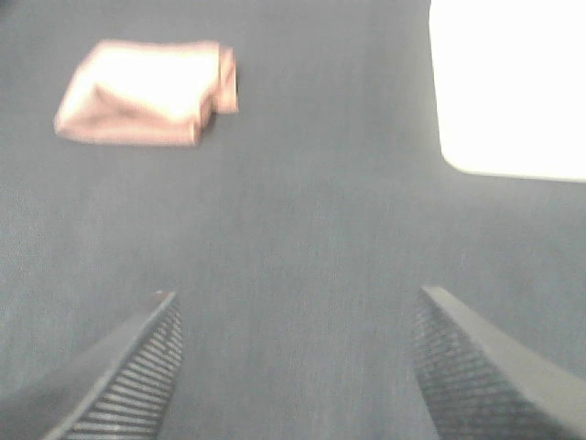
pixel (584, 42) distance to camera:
56.8 centimeters
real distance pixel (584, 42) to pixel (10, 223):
67.7 centimeters
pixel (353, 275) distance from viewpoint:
40.6 centimeters
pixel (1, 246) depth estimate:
42.7 centimeters
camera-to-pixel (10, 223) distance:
44.3 centimeters
